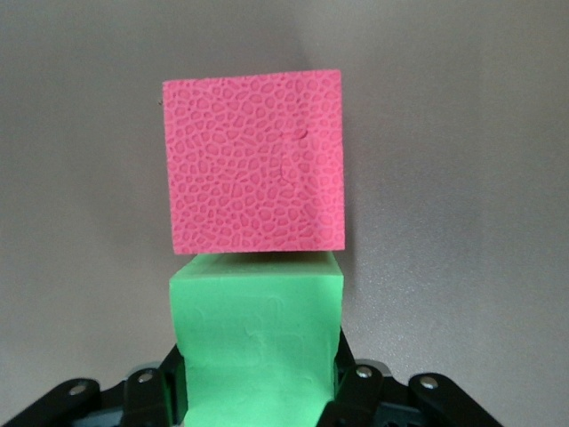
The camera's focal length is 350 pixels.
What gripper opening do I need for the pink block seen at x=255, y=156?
approximately 6 centimeters
